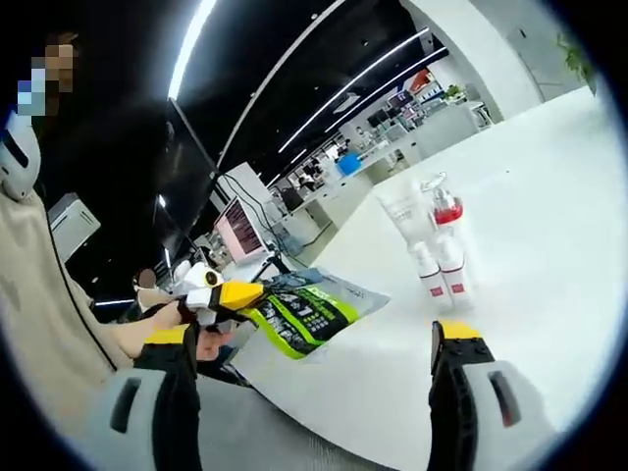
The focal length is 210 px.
**Along the optical axis, what's the offset from the red-capped pump bottle @ <447, 211> to the point at <203, 164>?
[1] 1.4ft
[2] 1.0ft**
2

**How far does the camera sit from the point at <360, 190>?
[1] 34.7ft
[2] 8.9ft
[3] 68.7ft
[4] 17.6ft**
2

**How far does the point at <312, 169> lie from the point of view of this shot?
[1] 17.1ft
[2] 52.0ft
[3] 29.8ft
[4] 9.8ft**
1

